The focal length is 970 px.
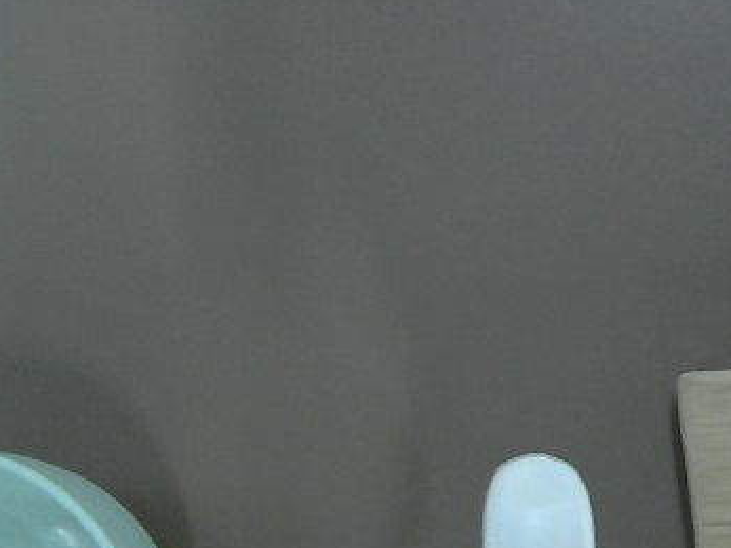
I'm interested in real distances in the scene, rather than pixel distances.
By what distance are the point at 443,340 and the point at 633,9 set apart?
121 mm

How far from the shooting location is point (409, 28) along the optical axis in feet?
1.049

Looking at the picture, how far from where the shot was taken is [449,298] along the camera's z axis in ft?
1.023

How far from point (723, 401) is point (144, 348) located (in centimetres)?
19.3

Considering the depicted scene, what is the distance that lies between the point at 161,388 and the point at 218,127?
9.2 centimetres

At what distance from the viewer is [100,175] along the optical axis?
1.162 ft

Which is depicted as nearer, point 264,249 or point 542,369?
point 542,369

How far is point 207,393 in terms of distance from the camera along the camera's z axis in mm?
337

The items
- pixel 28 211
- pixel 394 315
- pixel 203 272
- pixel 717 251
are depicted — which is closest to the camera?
pixel 717 251

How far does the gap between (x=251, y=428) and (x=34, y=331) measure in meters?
0.090

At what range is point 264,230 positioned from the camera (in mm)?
333

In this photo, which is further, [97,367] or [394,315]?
[97,367]

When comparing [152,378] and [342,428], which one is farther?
[152,378]

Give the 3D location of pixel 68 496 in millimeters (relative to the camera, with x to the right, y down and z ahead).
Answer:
(-83, 62, 287)

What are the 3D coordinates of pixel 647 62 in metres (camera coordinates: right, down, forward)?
(0.088, -0.066, 0.294)

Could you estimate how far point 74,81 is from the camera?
359 mm

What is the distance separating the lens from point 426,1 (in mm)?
318

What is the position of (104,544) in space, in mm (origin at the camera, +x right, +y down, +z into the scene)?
(-71, 74, 281)

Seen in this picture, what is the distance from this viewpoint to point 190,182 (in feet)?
1.125

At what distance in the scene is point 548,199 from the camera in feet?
0.993

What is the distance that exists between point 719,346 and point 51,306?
0.750ft

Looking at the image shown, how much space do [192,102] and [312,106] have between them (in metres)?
0.045

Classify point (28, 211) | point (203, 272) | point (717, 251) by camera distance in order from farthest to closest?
point (28, 211) → point (203, 272) → point (717, 251)
